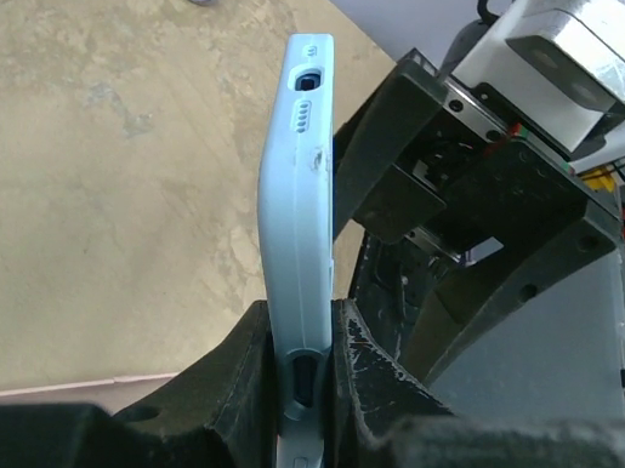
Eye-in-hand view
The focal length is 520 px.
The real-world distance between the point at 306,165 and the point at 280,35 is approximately 54.9 cm.
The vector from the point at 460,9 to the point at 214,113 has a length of 38.5 cm.
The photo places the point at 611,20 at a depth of 15.2 cm.
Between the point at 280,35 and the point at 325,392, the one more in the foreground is the point at 325,392.
